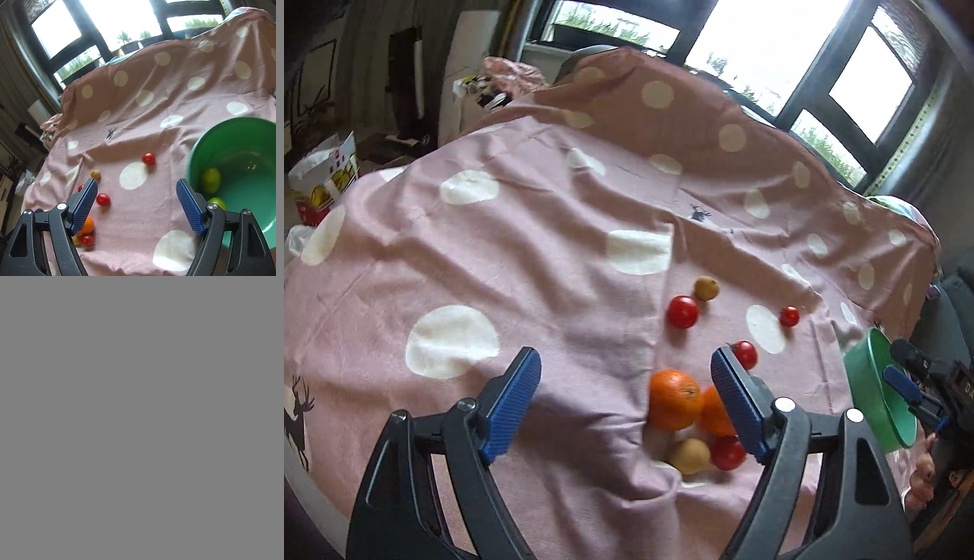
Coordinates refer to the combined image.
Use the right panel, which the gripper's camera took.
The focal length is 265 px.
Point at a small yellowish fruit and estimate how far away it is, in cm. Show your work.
Location: (706, 287)
Opposite edges: (693, 287), (720, 290)
Size in pixels = √((720 - 693)² + (290 - 287)²) = 27 px
Physical size ≈ 2.8 cm
Distance from the camera = focal length · physical size / size in pixels = 265 · 2.8 / 27 = 27.5 cm
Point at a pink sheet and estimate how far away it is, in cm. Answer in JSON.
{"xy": [551, 257], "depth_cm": 21.9}
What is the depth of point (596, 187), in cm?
29.8
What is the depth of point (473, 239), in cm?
20.0
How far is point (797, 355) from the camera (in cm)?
27.6
